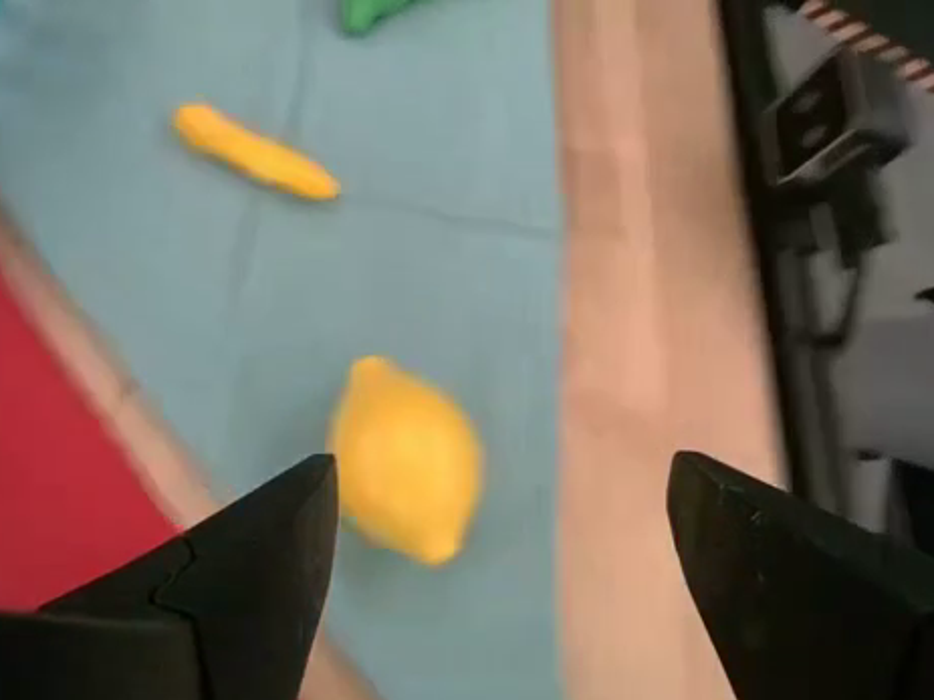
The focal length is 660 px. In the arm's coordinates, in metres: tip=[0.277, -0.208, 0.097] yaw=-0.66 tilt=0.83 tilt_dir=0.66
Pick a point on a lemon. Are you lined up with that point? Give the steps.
Lemon: pixel (406, 458)
Going straight down, the gripper lands at: (393, 560)
Offset right in the picture ≈ -0.001 m
Offset up in the picture ≈ 0.024 m
Picture right, in the arm's axes = (cos(yaw), sin(yaw)) = (cos(-0.66), sin(-0.66)) = (0.790, -0.613)
Picture up, in the arm's axes = (-sin(yaw), cos(yaw)) = (0.613, 0.790)
Move = offset right * picture right + offset up * picture up = -0.001 * (0.790, -0.613) + 0.024 * (0.613, 0.790) = (0.014, 0.020) m
New position = tip + move = (0.277, -0.208) + (0.014, 0.020) = (0.291, -0.188) m
Length of the move = sqrt(0.014^2 + 0.020^2) = 0.024 m
Lined up (within 0.02 m)? 0.024 >= 0.02, so no
